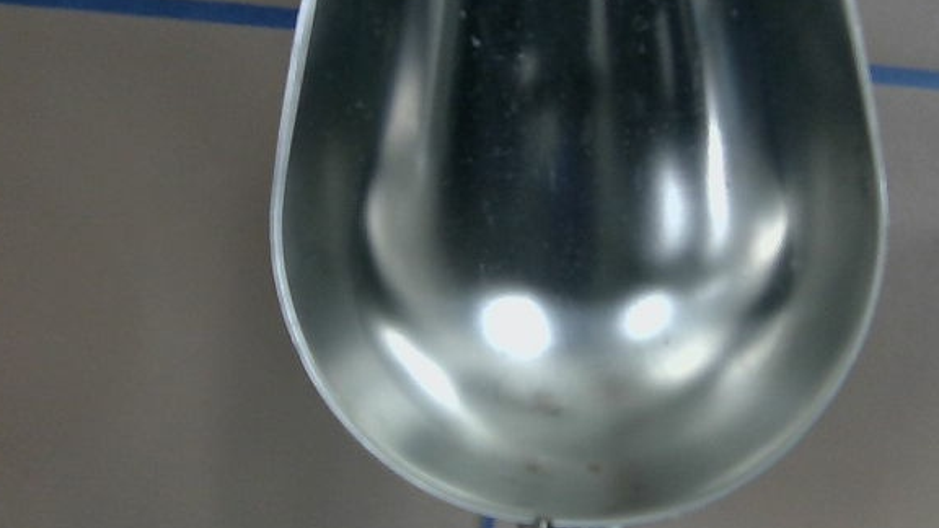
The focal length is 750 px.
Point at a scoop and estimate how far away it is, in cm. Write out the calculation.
Pixel: (576, 207)
Edge pixels: (273, 238), (882, 238)
Apparent size = 882 - 273 = 609 px
Actual size: about 11.8 cm
Depth = focal length * actual size / apparent size = 750 * 11.8 / 609 = 14.5 cm
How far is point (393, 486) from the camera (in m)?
0.411
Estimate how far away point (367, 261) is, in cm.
13.8
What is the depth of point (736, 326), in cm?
13.9
